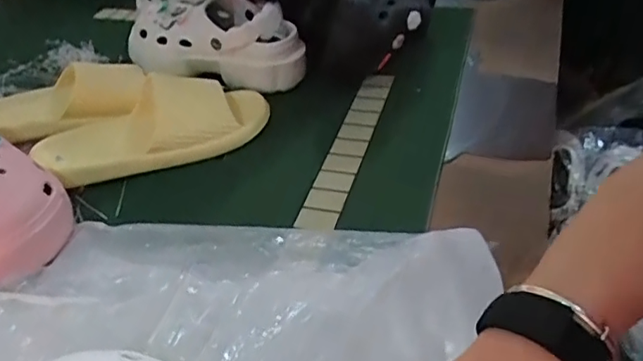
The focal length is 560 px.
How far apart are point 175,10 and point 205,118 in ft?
0.741

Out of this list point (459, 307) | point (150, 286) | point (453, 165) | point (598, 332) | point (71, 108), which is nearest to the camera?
point (598, 332)

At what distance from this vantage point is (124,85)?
26.83 inches

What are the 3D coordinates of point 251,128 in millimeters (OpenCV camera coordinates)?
(-81, -61, 652)

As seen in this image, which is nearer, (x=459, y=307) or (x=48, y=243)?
(x=459, y=307)

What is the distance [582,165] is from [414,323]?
0.654m

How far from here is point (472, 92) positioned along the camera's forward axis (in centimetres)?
75.4

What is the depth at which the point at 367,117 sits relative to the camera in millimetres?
705

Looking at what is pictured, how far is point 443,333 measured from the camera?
39.0 cm

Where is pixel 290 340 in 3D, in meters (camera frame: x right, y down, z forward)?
(-0.022, 0.114, 0.398)

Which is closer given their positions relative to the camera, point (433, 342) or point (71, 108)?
point (433, 342)

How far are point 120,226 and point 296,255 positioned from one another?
0.170 metres

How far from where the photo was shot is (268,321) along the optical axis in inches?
16.28

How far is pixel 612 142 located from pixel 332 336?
778mm

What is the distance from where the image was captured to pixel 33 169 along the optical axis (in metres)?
0.522

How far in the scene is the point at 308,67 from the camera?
0.775m

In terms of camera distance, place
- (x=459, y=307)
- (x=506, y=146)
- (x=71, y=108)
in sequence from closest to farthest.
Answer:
(x=459, y=307) → (x=71, y=108) → (x=506, y=146)

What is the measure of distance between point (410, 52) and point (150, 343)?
560 mm

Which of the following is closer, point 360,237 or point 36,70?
point 360,237

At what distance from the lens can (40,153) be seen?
631 millimetres

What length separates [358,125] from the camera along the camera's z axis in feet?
2.258

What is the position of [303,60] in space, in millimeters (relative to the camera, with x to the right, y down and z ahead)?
(-25, -160, 748)

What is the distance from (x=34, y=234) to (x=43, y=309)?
3.84 inches
